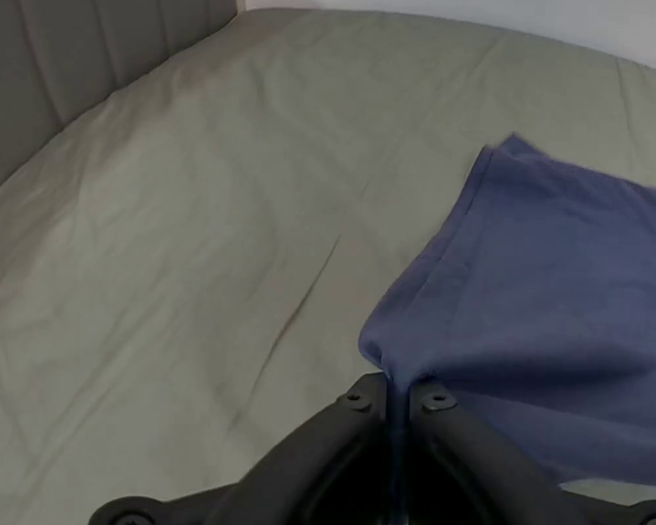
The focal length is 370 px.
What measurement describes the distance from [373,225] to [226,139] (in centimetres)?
22.9

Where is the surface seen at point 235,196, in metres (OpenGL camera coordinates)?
(-0.094, 0.064, -0.364)

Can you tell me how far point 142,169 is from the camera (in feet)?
1.344

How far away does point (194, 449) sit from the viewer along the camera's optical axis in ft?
0.719

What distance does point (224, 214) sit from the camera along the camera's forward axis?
35.0cm

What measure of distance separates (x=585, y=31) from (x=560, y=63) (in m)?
0.246

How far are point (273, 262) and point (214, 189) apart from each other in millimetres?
123

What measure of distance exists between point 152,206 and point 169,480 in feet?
0.872

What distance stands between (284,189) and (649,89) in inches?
29.97

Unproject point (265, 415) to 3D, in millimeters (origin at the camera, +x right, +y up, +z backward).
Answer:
(-43, -100, -231)

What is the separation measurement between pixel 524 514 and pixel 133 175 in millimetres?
468

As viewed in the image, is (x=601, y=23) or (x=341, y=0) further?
(x=341, y=0)

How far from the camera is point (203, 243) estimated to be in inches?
12.91

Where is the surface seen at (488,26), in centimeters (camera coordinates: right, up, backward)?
(36.9, 56.6, -70.5)

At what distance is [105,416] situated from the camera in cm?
23.3

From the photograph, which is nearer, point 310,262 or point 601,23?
point 310,262

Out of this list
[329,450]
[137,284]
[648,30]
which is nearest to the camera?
[329,450]

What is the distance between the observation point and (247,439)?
222 mm

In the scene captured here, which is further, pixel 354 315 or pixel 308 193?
pixel 308 193

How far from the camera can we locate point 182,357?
26.1cm

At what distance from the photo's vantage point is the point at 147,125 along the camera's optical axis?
47.8 centimetres

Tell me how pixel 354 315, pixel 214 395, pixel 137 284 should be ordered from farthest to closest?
pixel 137 284 > pixel 354 315 > pixel 214 395

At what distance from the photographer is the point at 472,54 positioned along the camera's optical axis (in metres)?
0.577
